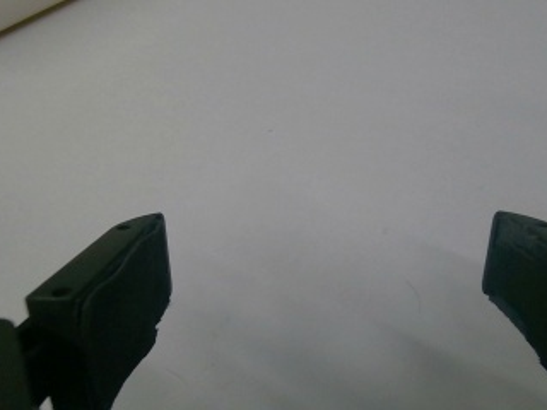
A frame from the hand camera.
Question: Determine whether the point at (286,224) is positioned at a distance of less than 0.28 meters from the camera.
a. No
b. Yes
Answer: b.

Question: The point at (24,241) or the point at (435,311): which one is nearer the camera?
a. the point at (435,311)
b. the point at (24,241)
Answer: a.

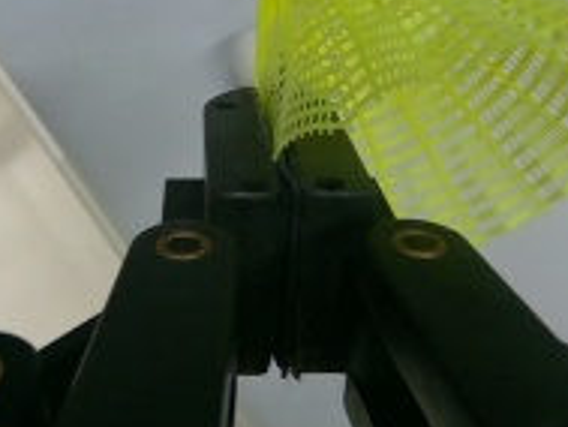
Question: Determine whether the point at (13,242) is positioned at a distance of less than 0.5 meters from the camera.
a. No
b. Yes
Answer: b.

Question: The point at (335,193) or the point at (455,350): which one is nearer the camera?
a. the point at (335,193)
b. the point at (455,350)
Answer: b.

